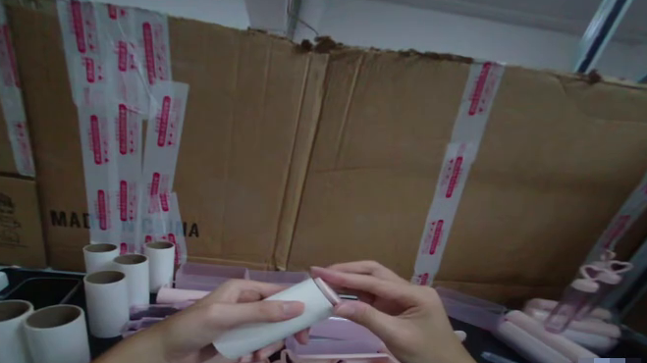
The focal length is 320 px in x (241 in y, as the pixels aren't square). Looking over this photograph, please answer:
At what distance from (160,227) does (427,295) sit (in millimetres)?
424

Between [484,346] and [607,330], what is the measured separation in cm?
18.1

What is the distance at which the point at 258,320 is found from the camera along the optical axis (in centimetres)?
19.9

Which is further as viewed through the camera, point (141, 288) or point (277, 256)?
point (277, 256)

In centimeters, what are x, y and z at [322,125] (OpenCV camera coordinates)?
(-0.5, -10.3, 50.2)

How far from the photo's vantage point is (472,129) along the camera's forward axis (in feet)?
1.758

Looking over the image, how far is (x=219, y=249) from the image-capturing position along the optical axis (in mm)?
509

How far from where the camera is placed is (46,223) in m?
0.455

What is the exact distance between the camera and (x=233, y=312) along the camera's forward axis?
19.6 cm

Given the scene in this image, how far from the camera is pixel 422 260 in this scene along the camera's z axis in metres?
0.574

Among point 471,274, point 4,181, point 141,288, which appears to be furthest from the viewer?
point 471,274

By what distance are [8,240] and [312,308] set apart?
1.792 feet

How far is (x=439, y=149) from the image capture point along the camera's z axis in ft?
1.763

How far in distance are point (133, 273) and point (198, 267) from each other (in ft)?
0.457

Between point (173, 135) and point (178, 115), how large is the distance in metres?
0.035

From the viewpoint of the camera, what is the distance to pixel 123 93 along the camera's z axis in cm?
44.1

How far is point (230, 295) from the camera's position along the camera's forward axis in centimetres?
23.6

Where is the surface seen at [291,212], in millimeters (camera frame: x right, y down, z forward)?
(-53, 65, 518)

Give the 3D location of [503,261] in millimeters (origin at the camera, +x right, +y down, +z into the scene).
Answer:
(335, 200, 610)

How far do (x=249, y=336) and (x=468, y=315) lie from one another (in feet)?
1.461

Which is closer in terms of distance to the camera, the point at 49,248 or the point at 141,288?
the point at 141,288

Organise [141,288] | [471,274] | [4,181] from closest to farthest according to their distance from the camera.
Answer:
1. [141,288]
2. [4,181]
3. [471,274]
